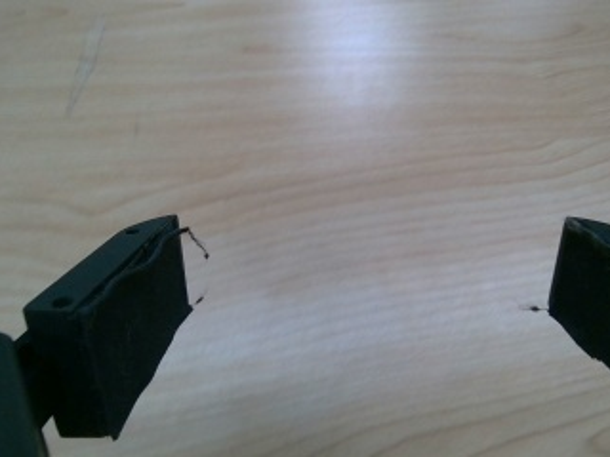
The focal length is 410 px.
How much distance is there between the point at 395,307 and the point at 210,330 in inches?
2.75

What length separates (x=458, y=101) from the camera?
0.219m

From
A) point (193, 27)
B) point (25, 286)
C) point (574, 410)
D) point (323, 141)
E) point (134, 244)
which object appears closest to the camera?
point (134, 244)

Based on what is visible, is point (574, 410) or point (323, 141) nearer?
point (574, 410)

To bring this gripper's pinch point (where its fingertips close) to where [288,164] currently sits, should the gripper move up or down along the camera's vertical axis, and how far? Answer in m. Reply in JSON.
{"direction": "up", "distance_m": 0.037}

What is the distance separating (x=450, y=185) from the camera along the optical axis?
0.619 ft

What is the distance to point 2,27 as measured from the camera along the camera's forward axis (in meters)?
0.252

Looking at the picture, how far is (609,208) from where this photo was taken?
7.19 inches

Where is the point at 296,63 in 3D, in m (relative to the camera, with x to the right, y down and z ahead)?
(-0.005, -0.094, 0.235)

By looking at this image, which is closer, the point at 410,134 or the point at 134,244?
the point at 134,244

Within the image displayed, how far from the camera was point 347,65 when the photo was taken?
0.235m

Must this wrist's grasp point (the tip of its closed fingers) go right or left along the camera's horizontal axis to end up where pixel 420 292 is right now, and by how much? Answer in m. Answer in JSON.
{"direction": "right", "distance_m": 0.030}

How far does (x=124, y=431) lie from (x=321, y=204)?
0.111m

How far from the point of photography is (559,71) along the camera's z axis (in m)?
0.235

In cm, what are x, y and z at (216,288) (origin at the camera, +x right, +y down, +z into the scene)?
(-3.4, 2.3, 16.2)

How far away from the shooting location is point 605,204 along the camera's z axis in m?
0.183

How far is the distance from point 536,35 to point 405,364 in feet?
0.758

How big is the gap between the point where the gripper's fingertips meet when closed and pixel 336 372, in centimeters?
5.6

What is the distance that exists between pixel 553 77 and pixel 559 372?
0.571 feet

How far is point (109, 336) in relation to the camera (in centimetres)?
6.5

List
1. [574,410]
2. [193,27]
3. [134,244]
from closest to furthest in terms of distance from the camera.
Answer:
[134,244] → [574,410] → [193,27]

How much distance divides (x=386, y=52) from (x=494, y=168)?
0.324 feet

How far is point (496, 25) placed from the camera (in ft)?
0.845

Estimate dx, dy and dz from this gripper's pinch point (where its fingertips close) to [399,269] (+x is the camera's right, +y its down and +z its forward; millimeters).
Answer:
(22, 10, 54)

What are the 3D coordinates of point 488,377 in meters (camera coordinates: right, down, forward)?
(0.066, 0.053, 0.143)

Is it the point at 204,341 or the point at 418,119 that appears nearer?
the point at 204,341

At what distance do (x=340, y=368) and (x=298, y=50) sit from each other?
0.183 meters
